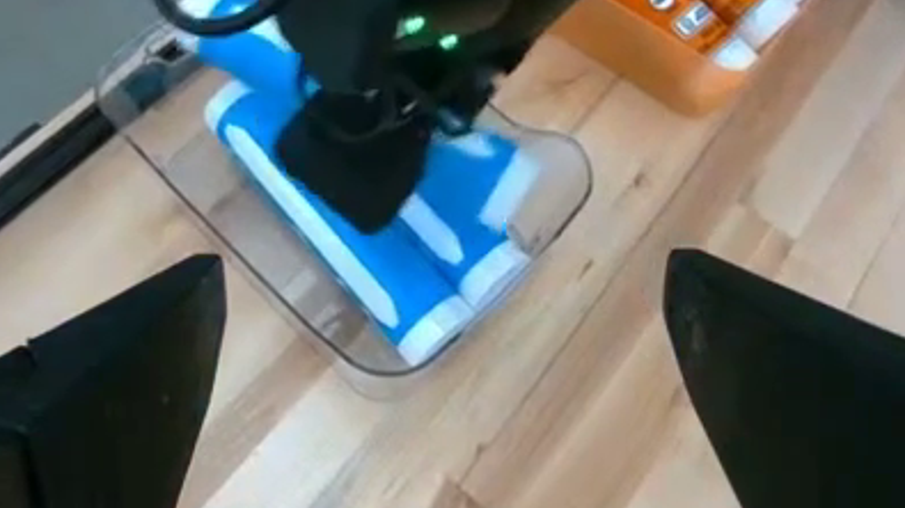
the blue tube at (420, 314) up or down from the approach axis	down
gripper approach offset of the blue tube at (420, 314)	0.253 meters
